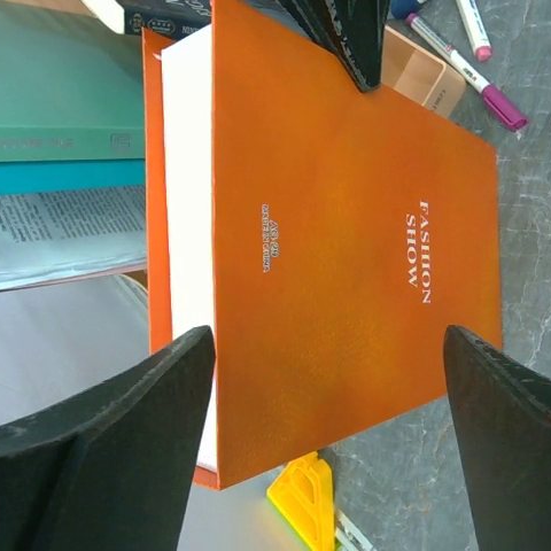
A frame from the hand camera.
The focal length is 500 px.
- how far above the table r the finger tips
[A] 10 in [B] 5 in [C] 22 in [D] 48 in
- A
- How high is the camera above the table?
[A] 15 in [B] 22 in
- A
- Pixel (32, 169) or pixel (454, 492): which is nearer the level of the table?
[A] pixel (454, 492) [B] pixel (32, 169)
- A
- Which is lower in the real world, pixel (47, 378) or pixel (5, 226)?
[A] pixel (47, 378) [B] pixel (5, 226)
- A
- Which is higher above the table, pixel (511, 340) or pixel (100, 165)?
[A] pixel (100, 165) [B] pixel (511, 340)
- A
